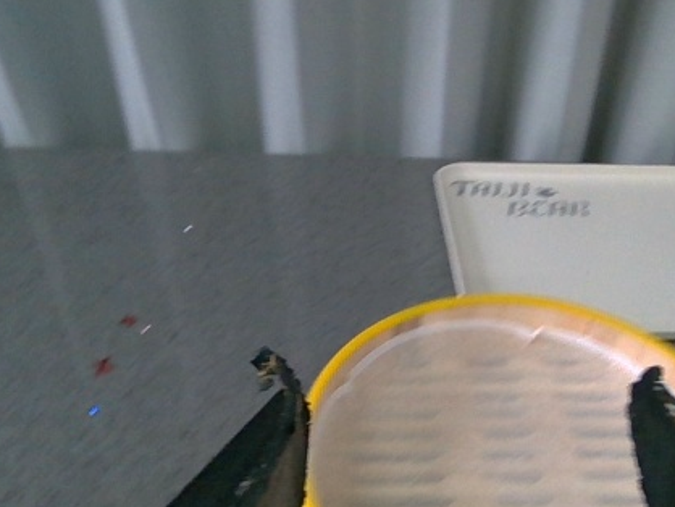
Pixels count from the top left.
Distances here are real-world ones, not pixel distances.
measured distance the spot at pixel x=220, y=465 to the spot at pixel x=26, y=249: 544mm.
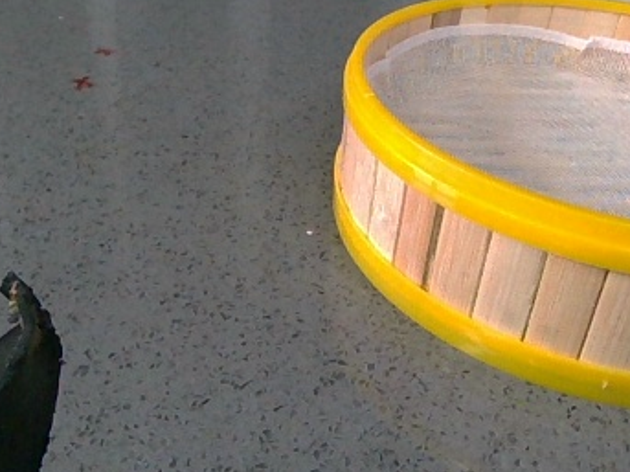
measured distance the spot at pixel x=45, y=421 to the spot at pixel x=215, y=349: 157mm.
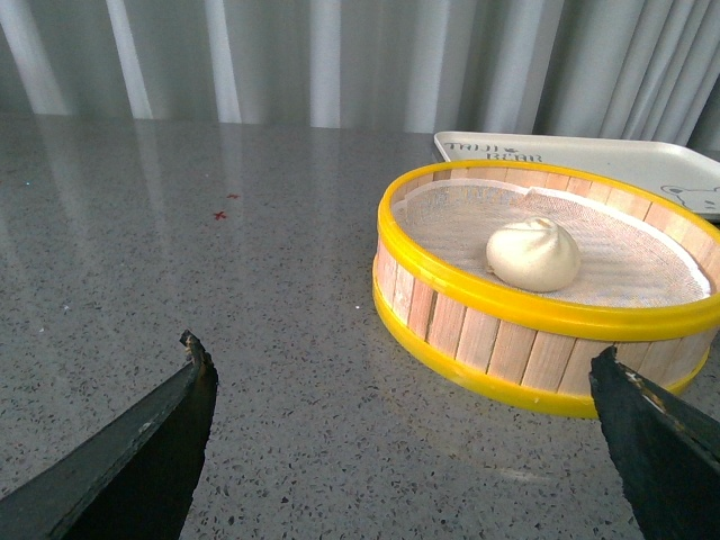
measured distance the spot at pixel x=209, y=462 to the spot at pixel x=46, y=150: 542mm.
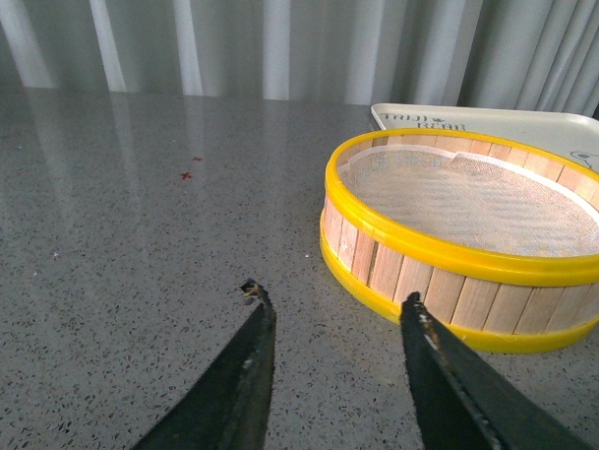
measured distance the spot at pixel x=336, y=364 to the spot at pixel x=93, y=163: 367mm.
